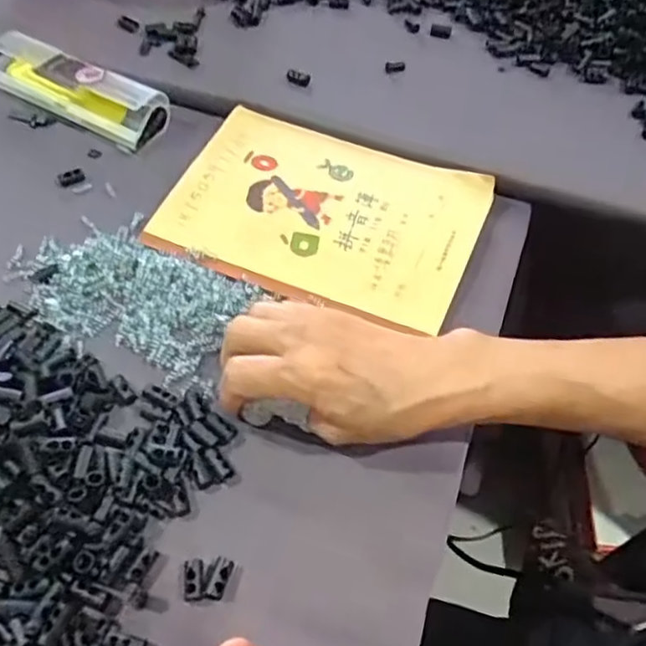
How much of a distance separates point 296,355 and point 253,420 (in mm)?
65

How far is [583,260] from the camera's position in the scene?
0.51m

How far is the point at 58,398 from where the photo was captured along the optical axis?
0.37 meters

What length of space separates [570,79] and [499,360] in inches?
12.67

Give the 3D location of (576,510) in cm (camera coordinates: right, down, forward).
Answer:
(32.1, 23.6, 85.0)

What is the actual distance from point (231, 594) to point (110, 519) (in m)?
0.07

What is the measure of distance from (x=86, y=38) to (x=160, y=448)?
0.39m

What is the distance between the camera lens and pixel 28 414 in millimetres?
357

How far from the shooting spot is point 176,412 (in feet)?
1.24

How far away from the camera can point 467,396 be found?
33.2 centimetres

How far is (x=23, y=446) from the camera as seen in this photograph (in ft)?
1.15

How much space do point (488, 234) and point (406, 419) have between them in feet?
0.64

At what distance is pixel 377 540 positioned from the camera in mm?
347

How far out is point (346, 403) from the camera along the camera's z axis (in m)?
0.33

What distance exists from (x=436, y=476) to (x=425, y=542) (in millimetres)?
35

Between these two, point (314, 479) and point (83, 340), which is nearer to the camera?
point (314, 479)

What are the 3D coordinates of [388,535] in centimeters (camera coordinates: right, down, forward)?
(3.4, 10.9, 34.8)

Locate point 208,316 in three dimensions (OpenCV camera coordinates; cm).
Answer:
(-7.0, -0.4, 41.4)

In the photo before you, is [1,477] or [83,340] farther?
[83,340]

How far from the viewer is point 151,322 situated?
413mm

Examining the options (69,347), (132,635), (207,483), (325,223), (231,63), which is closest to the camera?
(132,635)

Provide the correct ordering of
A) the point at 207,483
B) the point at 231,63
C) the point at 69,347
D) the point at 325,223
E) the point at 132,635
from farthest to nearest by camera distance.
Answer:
the point at 231,63 > the point at 325,223 > the point at 69,347 > the point at 207,483 > the point at 132,635
